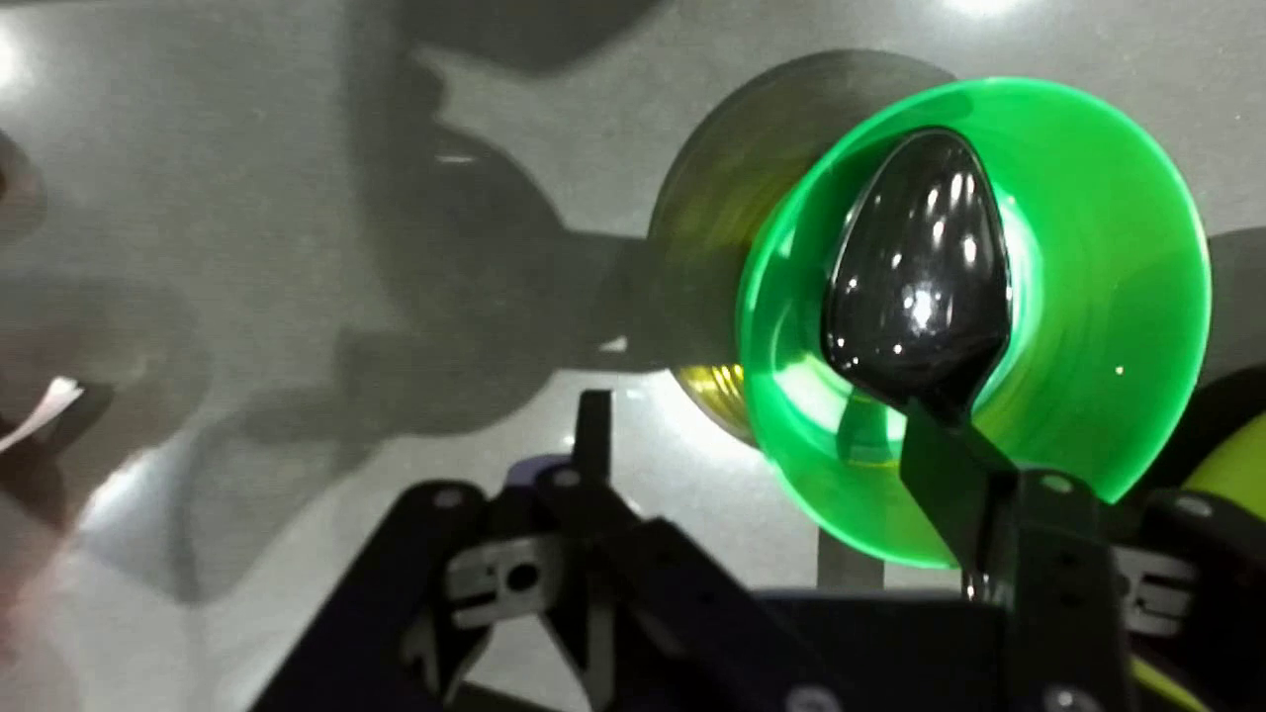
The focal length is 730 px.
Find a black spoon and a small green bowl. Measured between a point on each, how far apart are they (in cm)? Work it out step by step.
Black spoon: pixel (916, 305), depth: about 17.5 cm
Small green bowl: pixel (1088, 389), depth: about 19.8 cm
Offset across the image: about 6.0 cm
Depth offset = 19.8 - 17.5 = 2.3 cm
Straight-line distance = sqrt(offset across the image^2 + depth offset^2) = sqrt(6.0^2 + 2.3^2) = 6.4 cm
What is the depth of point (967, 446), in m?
0.14
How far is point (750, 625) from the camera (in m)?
0.08
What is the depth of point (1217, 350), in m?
0.24
